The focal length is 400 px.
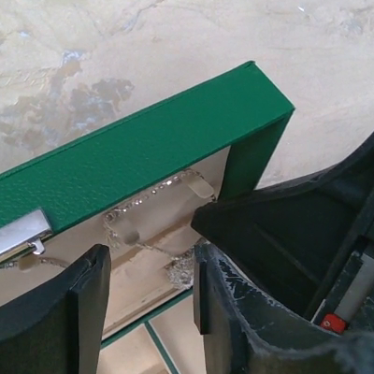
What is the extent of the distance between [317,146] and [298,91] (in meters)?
0.062

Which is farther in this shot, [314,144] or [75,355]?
[314,144]

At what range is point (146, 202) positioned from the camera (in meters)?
0.185

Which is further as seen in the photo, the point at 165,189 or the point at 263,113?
the point at 165,189

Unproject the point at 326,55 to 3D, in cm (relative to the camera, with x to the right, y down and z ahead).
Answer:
(15.3, -14.4, 44.2)

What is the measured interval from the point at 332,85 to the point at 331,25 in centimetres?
7.6

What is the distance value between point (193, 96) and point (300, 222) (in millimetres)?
75

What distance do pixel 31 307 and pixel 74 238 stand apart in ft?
0.278

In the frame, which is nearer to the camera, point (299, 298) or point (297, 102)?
point (299, 298)

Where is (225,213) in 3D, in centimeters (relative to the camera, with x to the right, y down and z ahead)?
(2.0, 1.4, 20.6)

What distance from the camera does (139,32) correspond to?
396mm

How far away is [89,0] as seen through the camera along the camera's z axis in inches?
15.44

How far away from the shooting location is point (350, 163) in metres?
0.153

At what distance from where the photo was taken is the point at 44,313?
0.264ft

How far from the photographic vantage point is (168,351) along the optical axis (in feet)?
0.929

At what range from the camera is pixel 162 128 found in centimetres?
14.6

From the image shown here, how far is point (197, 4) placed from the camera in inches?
16.50

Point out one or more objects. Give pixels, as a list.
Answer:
- chain [182,271]
